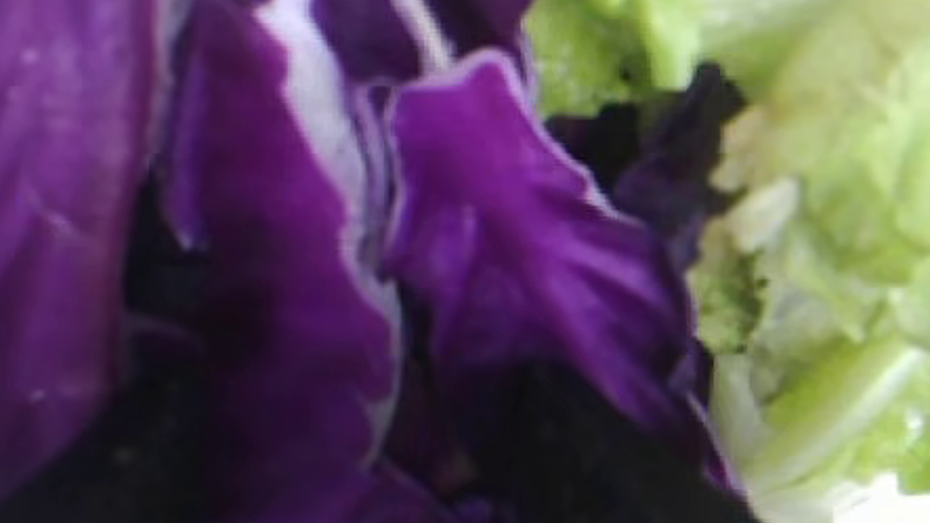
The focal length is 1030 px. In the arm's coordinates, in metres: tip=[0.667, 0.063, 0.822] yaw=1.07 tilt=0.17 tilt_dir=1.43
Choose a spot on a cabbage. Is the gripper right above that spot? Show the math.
Cabbage: at (290, 383)
Where the gripper would land: (361, 443)
Offset right in the picture ≈ -0.008 m
Offset up in the picture ≈ 0.010 m
Picture right, in the arm's axes = (cos(yaw), sin(yaw)) = (cos(1.07), sin(1.07)) = (0.480, 0.877)
Picture up, in the arm's axes = (-sin(yaw), cos(yaw)) = (-0.877, 0.480)
Move = offset right * picture right + offset up * picture up = -0.008 * (0.480, 0.877) + 0.010 * (-0.877, 0.480) = (-0.013, -0.002) m
New position = tip + move = (0.667, 0.063) + (-0.013, -0.002) = (0.654, 0.061) m
Distance to move = sqrt((-0.013)^2 + (-0.002)^2) = 0.013 m
Lined up (within 0.02 m)? 0.013 < 0.02, so yes
